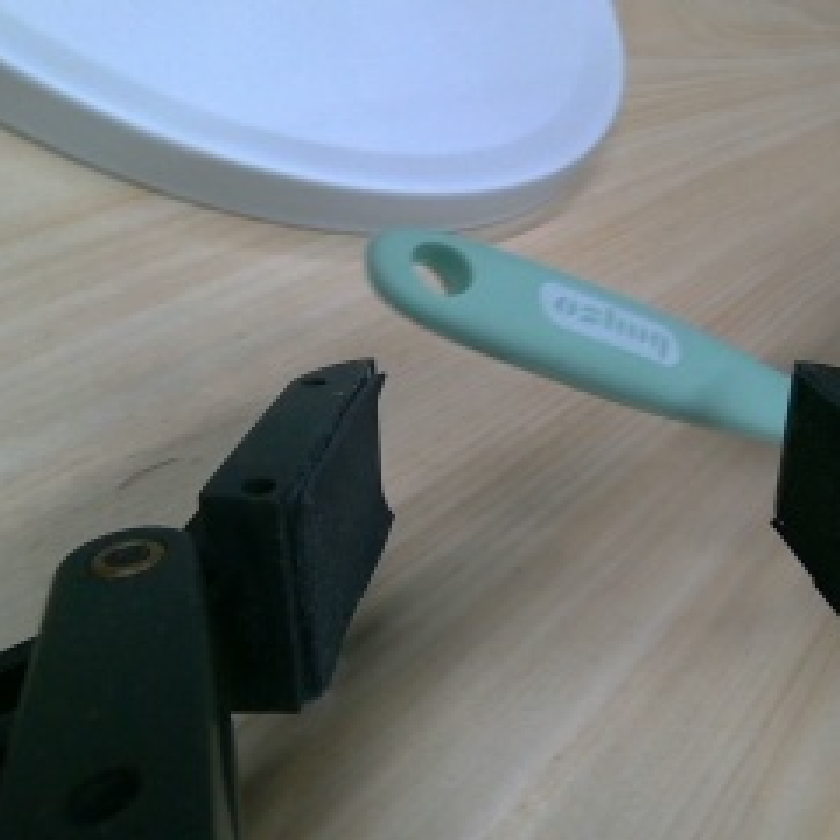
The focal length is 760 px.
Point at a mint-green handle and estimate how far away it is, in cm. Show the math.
Position in the image: (533, 316)
Opposite edges: (561, 379), (597, 287)
Size in the image = √((597 - 561)² + (379 - 287)²) = 99 px
Actual size ≈ 1.4 cm
Depth = focal length × actual size / size in the image = 760 × 1.4 / 99 = 10.7 cm
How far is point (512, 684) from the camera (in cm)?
12.6
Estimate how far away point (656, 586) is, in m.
0.152
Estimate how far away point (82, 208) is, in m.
0.127
